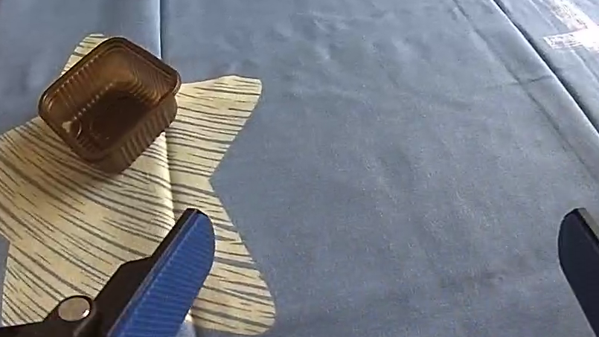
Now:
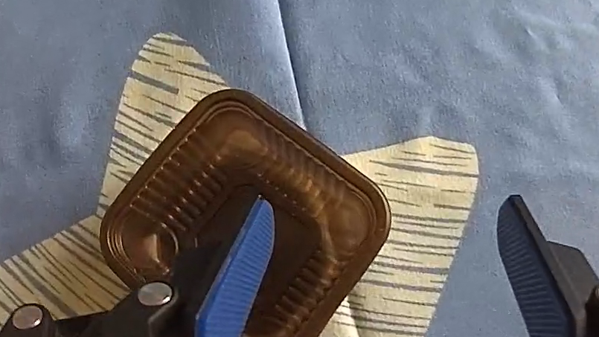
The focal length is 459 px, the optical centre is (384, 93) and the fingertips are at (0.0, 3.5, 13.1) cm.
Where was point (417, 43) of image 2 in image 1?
[236, 31]
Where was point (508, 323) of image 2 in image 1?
[272, 178]
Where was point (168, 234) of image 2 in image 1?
[77, 122]
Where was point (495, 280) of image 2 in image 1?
[264, 151]
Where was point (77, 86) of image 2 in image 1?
[41, 57]
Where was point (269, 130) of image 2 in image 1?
[132, 56]
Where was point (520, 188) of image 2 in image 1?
[288, 101]
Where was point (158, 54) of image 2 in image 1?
[90, 43]
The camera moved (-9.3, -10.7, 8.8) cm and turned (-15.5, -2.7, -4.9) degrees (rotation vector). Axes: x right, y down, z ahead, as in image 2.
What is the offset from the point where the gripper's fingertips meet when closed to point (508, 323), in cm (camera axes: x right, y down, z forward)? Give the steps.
In image 1: (272, 178)
Lens distortion: too large to triangulate
Depth by eye ~ 14.6 cm
Right of the camera ~ 4.5 cm
Down from the camera ~ 8.3 cm
Offset = (right, down, depth) - fingertips = (4.5, 8.3, 14.6) - (0.0, 3.5, 13.1) = (4.5, 4.8, 1.5) cm
If I closed now, would that point be between the fingertips? no
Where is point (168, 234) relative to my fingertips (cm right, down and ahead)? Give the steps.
In image 1: (77, 122)
Lens distortion: significant, but it mostly cancels in the depth
Corrected for the turn = (77, 122) rotated by (15.5, 2.7, 4.9) degrees = (104, -28)
Disparity in y = -28 - 234 = -262 px
Pixels from centre = -28 - 93 = -121 px
Depth = (focal length * move down - pixels from centre * move ahead) / disparity = (459 * (-10.7) - (-121) * 8.8) / (-262) = (-4911.3 - (-1064.8)) / (-262) = -3846.5 / (-262) = 14.7 cm
Right of the camera ~ -7.8 cm
Down from the camera ~ 5.1 cm
Offset = (right, down, depth) - fingertips = (-7.8, 5.1, 14.7) - (0.0, 3.5, 13.1) = (-7.8, 1.6, 1.6) cm
If I closed now, would that point be between the fingertips? no
